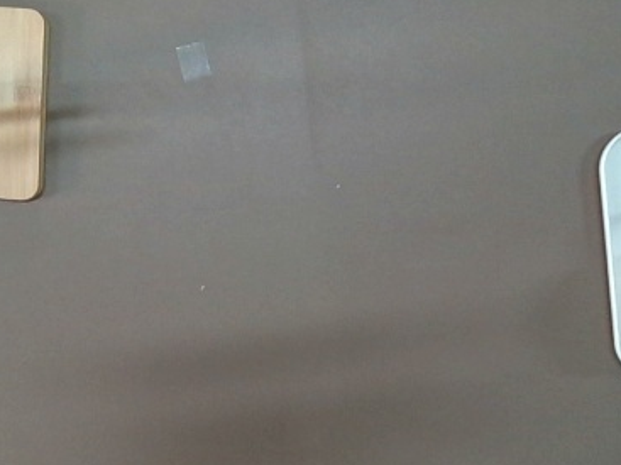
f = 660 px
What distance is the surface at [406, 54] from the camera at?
About 56.7 centimeters.
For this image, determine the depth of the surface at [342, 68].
56.5 centimeters or so.
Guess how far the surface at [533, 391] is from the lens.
Close to 58.9 centimeters.
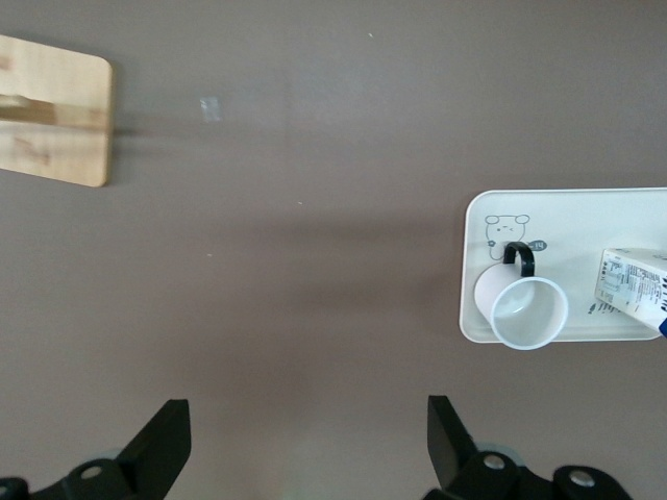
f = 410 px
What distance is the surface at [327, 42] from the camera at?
About 48.9 centimeters.
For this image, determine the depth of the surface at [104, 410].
62.5 centimeters or so.
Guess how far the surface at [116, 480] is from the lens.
Close to 10.0 centimeters.
